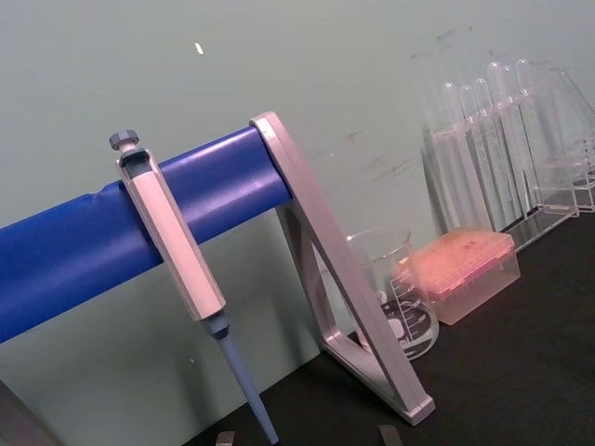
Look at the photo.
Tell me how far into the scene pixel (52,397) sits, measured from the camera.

39.0 centimeters

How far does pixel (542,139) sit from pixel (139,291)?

65.4 centimeters

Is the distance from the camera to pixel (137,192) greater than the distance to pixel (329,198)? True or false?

False

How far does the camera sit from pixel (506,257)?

47.2 centimeters

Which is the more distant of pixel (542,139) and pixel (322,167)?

Pixel (542,139)

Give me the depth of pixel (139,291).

41.5 centimeters

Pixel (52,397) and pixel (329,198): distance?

39.1 centimeters

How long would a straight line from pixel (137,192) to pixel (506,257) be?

44.8 centimeters

